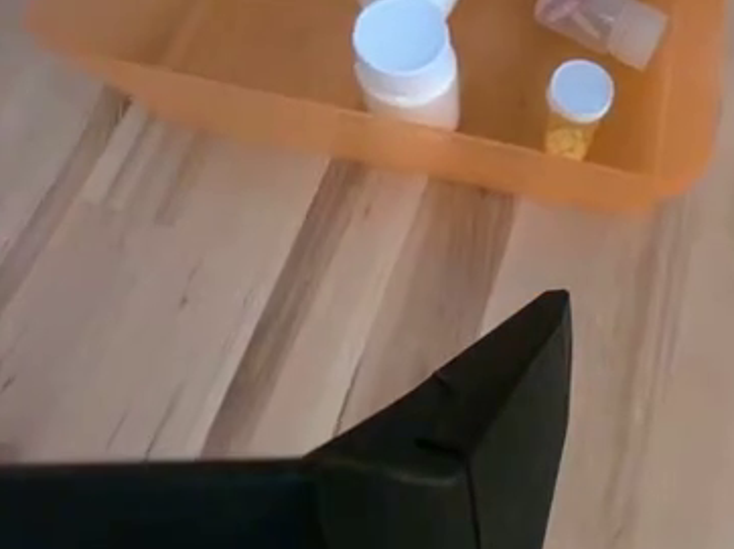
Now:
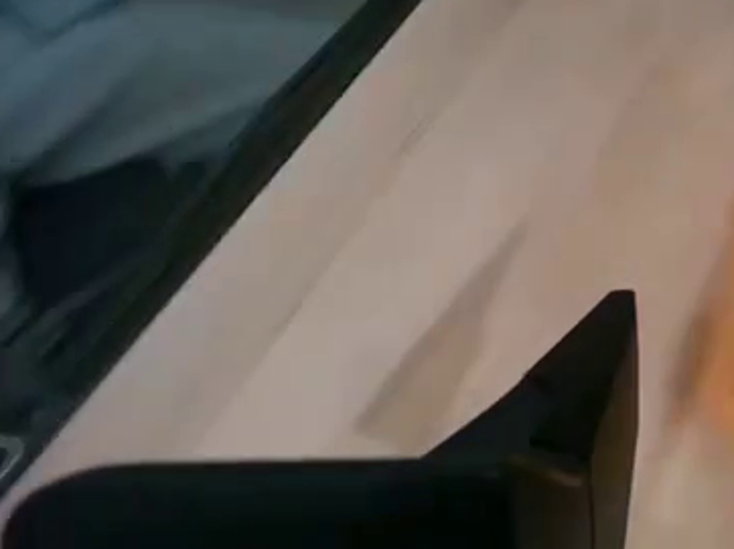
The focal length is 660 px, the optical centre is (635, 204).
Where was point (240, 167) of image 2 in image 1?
out of view
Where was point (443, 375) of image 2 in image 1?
out of view
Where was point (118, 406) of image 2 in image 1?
out of view
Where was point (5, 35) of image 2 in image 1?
out of view
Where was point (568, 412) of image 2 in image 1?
on the gripper
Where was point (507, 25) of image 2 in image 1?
out of view
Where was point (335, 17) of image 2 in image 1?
out of view
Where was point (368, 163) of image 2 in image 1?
out of view
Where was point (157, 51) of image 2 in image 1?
out of view
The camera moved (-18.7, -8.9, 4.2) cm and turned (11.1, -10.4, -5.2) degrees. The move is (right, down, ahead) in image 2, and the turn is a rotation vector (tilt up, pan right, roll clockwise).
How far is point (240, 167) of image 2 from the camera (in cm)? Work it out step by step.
In image 1: out of view, so can't triangulate
Depth: about 31.7 cm
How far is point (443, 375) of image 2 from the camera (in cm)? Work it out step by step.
In image 1: out of view, so can't triangulate
Depth: about 28.1 cm
